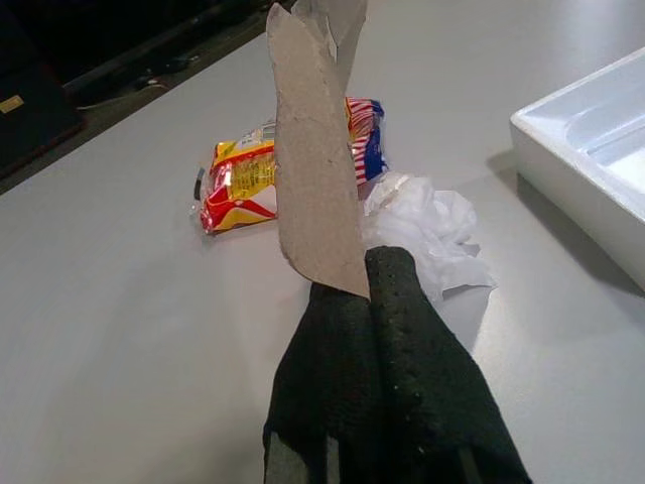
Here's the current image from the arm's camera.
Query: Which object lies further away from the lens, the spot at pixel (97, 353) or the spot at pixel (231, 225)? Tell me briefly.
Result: My answer is the spot at pixel (231, 225).
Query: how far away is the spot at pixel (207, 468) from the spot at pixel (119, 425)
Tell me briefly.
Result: Estimated: 2.0 in.
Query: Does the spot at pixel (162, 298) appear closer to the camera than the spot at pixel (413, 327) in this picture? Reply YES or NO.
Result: NO
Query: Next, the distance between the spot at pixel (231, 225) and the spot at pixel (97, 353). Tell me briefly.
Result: roughly 3.9 in
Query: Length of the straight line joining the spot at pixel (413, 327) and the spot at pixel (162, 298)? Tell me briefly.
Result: roughly 7.5 in
